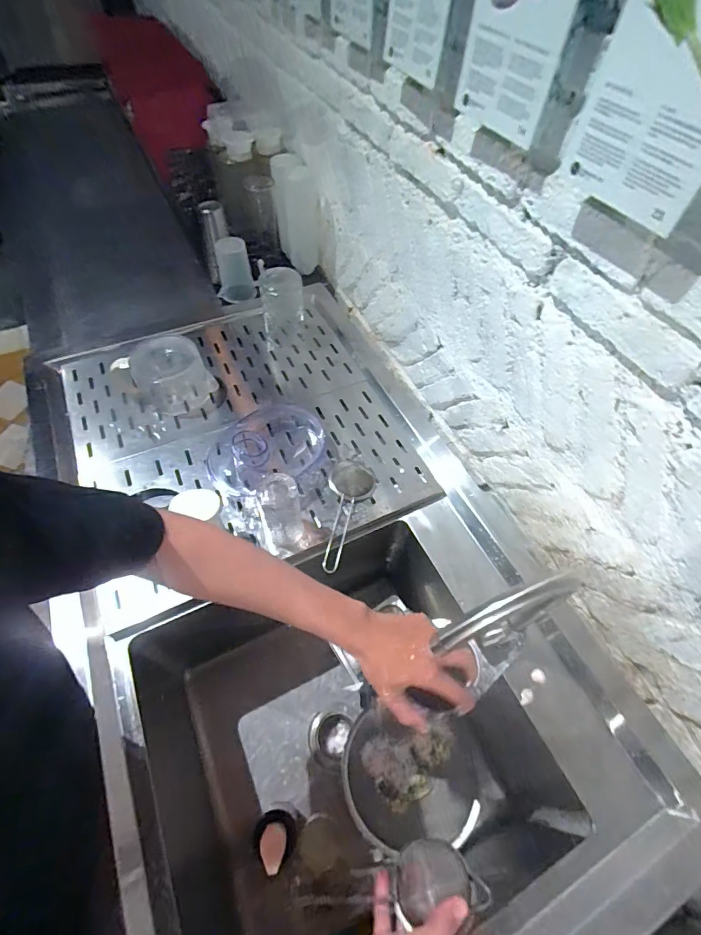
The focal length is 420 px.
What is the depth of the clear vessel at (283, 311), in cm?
98.4
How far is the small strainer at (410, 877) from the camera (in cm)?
43.3
